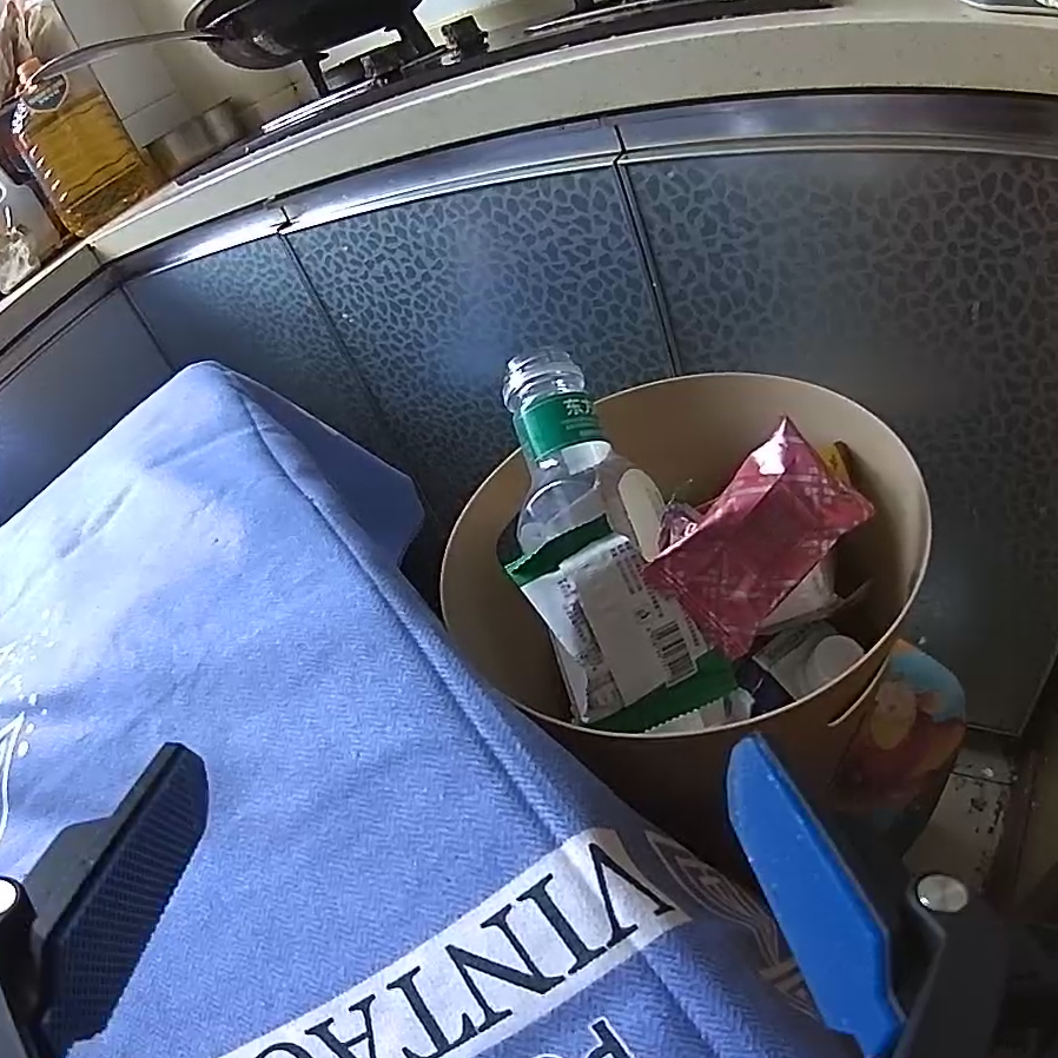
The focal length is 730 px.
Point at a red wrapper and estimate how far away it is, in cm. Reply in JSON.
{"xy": [782, 510], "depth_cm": 24.6}
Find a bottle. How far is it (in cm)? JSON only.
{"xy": [68, 132], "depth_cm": 89.6}
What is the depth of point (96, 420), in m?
0.90
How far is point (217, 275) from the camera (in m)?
0.77
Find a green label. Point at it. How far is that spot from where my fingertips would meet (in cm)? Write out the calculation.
Where the fingertips would meet: pixel (474, 758), depth ≈ 12.9 cm
Green label: pixel (547, 425), depth ≈ 32.9 cm
Ahead = object depth − fingertip depth = 32.9 − 12.9 = 20.0 cm
Right of the fingertips ≈ 3.5 cm
Down from the fingertips ≈ -9.7 cm
Total distance = √(ahead² + right² + down²) = √(20.0² + 3.5² + (-9.7)²) = 22.5 cm
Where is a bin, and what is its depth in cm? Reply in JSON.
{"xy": [690, 430], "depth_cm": 36.2}
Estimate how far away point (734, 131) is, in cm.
37.7
